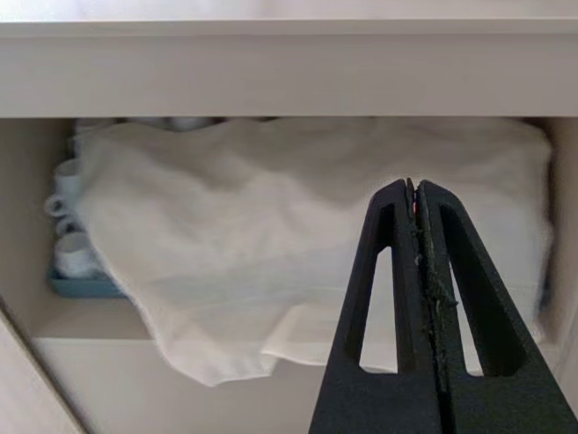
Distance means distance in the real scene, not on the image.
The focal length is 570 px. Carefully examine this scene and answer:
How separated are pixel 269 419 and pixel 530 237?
1.813 ft

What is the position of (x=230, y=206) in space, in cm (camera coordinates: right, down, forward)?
(-8.3, -1.5, 85.4)

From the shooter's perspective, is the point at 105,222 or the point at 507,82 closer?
the point at 507,82

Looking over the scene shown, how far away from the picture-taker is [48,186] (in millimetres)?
985

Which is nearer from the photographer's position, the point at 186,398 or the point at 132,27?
the point at 132,27

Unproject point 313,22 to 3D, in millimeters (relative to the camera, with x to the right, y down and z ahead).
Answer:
(24, -178, 529)

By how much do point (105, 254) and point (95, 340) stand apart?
0.137 metres

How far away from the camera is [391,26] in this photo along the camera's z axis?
1.702 ft

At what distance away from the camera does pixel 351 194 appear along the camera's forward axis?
804 mm

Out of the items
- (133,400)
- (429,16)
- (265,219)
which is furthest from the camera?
(133,400)

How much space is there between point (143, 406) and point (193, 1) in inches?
28.26

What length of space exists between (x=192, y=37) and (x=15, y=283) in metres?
0.535

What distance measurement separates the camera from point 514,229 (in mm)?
788

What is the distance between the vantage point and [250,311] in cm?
89.8

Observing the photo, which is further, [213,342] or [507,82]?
[213,342]

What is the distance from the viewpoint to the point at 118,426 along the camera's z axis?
1088mm

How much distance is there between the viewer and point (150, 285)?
0.898 metres

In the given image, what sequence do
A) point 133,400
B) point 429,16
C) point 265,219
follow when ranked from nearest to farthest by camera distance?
1. point 429,16
2. point 265,219
3. point 133,400

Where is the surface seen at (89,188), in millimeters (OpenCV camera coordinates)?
(-300, -43, 921)

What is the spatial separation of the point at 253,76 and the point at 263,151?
0.286 metres

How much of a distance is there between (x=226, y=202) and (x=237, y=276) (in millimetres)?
117

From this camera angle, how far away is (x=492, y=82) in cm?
54.1

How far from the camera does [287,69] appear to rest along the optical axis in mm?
566
